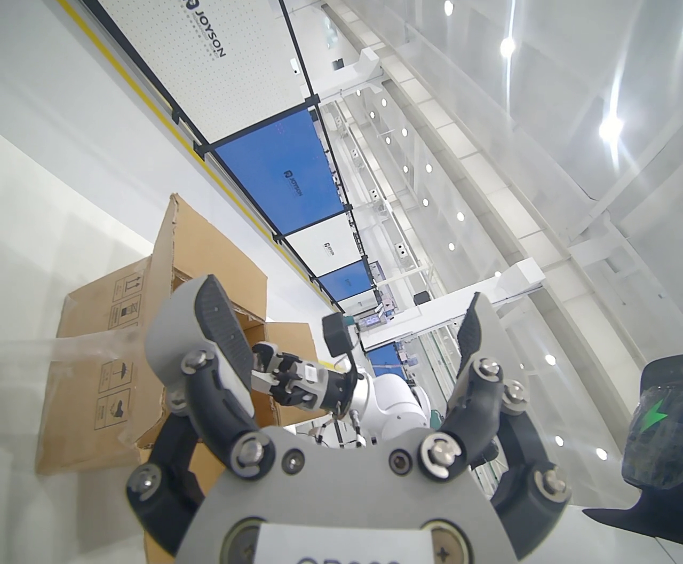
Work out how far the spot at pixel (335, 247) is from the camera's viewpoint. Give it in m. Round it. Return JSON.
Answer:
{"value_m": 4.1}
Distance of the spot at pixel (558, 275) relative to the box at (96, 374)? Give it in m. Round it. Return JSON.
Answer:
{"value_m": 6.3}
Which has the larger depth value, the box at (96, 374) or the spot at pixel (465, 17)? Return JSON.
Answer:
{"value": "spot at pixel (465, 17)"}
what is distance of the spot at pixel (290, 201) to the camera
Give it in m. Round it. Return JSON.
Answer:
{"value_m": 3.1}
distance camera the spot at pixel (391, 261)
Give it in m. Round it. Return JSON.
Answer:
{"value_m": 7.4}
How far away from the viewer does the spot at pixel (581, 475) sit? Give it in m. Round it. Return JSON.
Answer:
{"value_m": 4.7}
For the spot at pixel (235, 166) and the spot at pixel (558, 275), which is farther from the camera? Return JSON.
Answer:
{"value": "spot at pixel (558, 275)"}
